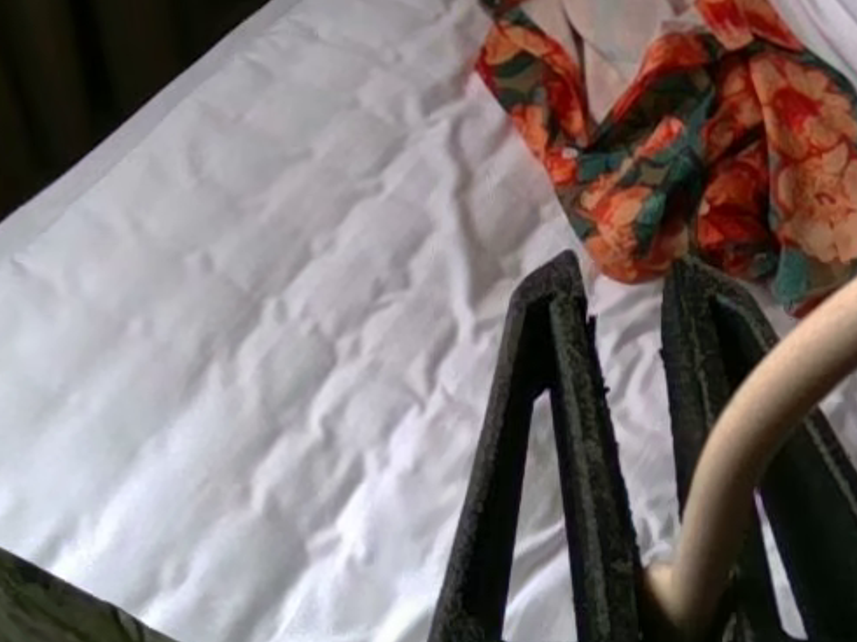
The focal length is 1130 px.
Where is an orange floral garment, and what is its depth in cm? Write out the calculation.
Pixel: (730, 168)
Opposite edges: (559, 193), (785, 28)
Size in pixels = sqrt((785 - 559)^2 + (193 - 28)^2) = 280 px
Actual size ≈ 21.6 cm
Depth = focal length * actual size / size in pixels = 1130 * 21.6 / 280 = 87.2 cm
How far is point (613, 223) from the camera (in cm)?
83.6
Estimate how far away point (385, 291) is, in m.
0.81
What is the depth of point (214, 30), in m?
1.77
